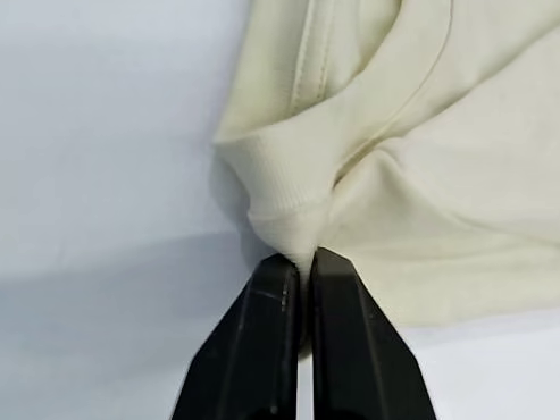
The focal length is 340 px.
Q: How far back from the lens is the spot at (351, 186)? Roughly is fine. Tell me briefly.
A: About 9 centimetres from the camera.
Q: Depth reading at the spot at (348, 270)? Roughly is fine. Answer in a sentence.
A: I'd estimate 7 centimetres.
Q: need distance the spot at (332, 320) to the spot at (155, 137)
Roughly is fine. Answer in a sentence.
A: I get 7 centimetres.
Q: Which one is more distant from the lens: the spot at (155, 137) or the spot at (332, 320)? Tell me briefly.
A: Probably the spot at (155, 137).
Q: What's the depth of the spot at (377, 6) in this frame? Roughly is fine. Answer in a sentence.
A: It's 10 centimetres away.
